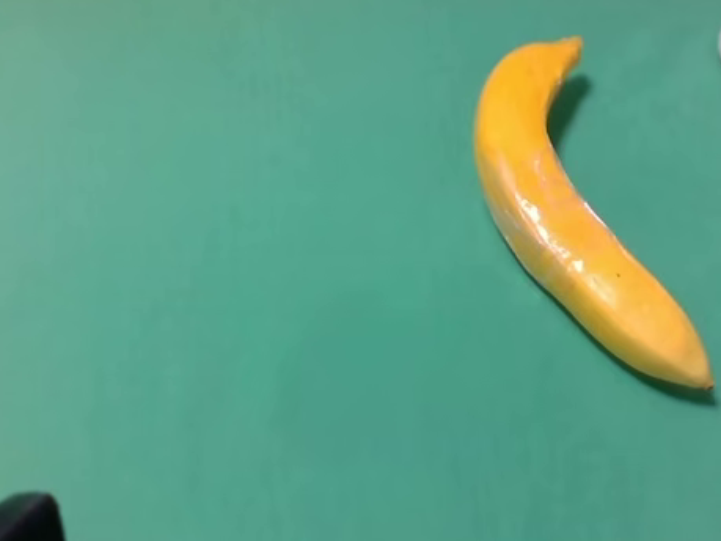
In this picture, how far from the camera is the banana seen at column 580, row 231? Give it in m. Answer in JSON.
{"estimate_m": 0.402}
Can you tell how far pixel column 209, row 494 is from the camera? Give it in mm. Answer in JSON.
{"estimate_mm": 381}
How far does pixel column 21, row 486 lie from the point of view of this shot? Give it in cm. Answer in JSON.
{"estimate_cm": 38.5}
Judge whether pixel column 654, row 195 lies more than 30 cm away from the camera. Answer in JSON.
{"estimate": true}
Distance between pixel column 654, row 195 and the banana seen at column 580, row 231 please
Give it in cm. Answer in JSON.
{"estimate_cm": 7.8}
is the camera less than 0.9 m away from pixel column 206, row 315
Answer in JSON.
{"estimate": true}
